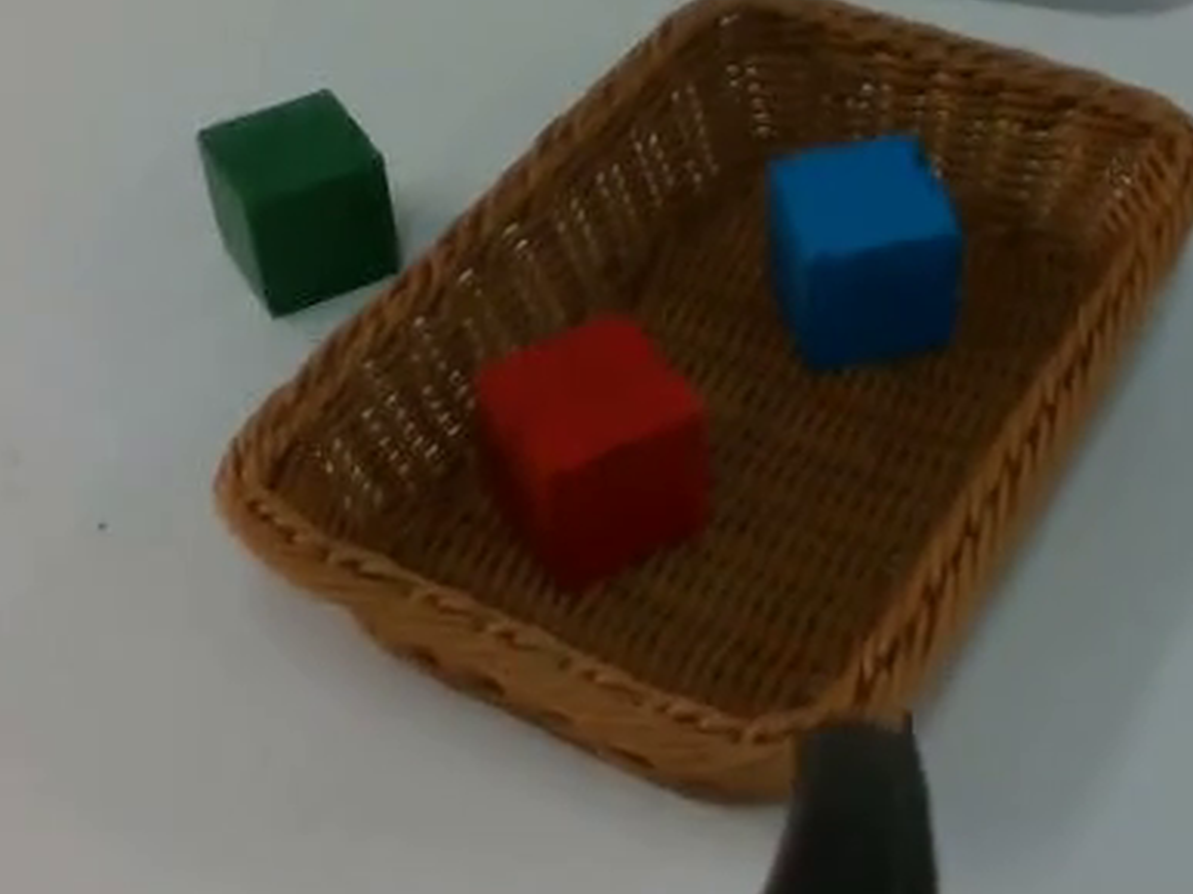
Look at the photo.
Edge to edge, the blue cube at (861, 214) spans 6.0 cm.
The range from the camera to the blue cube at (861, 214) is 56.9 cm.
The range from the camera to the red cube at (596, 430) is 50.6 cm.
